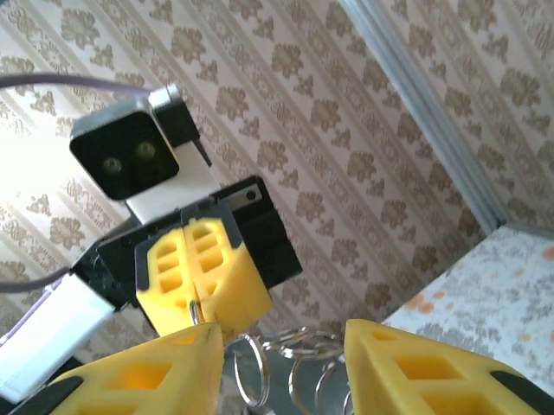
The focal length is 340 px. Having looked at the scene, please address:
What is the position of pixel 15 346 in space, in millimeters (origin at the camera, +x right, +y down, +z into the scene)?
(-255, 134, 323)

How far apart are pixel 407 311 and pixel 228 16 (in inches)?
27.54

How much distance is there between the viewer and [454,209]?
78.4 centimetres

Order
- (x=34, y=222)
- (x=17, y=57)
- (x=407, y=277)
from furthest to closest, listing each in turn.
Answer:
(x=407, y=277), (x=34, y=222), (x=17, y=57)

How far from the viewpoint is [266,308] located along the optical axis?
148 mm

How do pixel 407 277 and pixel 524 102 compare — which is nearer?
pixel 524 102

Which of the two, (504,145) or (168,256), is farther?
(504,145)

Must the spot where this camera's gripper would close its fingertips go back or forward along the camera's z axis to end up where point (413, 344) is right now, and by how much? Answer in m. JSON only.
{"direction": "back", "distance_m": 0.020}

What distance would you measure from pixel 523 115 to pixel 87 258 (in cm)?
63.8

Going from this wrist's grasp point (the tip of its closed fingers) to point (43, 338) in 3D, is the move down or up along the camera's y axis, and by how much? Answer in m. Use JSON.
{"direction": "down", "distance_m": 0.090}

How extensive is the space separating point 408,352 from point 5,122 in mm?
797

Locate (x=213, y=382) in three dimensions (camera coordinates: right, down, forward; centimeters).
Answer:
(-1.6, 4.4, 8.3)

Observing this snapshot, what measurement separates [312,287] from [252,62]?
498 mm

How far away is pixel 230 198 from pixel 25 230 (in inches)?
26.10

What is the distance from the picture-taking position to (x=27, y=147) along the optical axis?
0.639 meters

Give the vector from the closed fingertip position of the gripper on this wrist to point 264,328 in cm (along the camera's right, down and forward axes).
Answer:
(-3.5, 24.2, 67.5)

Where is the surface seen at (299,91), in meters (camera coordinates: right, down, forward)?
(0.040, -0.239, 0.696)

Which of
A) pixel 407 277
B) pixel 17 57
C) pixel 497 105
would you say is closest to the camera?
pixel 497 105

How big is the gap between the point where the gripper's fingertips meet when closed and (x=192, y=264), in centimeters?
6.7

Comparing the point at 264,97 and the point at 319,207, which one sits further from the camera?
the point at 319,207

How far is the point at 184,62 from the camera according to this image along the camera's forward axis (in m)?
0.657

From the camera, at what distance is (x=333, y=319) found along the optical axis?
0.787 meters

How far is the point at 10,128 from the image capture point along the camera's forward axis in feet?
2.064

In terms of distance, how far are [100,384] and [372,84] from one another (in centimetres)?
75.1

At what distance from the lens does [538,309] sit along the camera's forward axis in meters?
0.526

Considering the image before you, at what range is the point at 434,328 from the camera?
628 mm

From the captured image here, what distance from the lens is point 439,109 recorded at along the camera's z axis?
703mm
